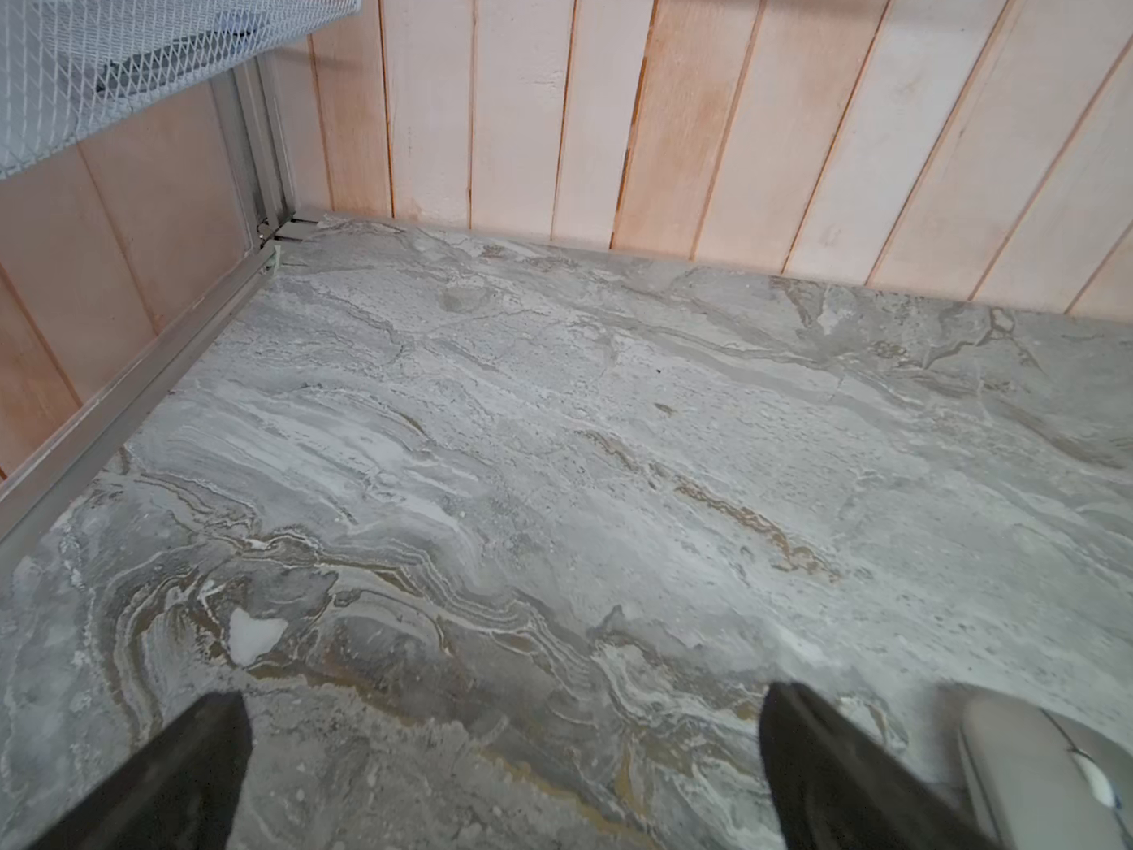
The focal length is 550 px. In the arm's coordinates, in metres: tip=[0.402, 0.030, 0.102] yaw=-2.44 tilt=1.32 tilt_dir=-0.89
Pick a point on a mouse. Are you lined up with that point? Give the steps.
Mouse: at (1072, 803)
Spot straight below the gripper: (489, 842)
Error right in the picture ≈ 0.180 m
Error up in the picture ≈ 0.010 m
Picture right, in the arm's axes = (cos(yaw), sin(yaw)) = (cos(-2.44), sin(-2.44)) = (-0.764, -0.645)
Picture up, in the arm's axes = (-sin(yaw), cos(yaw)) = (0.645, -0.764)
Move = error right * picture right + error up * picture up = 0.180 * (-0.764, -0.645) + 0.010 * (0.645, -0.764) = (-0.131, -0.124) m
New position = tip + move = (0.402, 0.030) + (-0.131, -0.124) = (0.271, -0.094) m
Length of the move = sqrt((-0.131)^2 + (-0.124)^2) = 0.180 m
Lined up (within 0.02 m)? 0.180 >= 0.02, so no
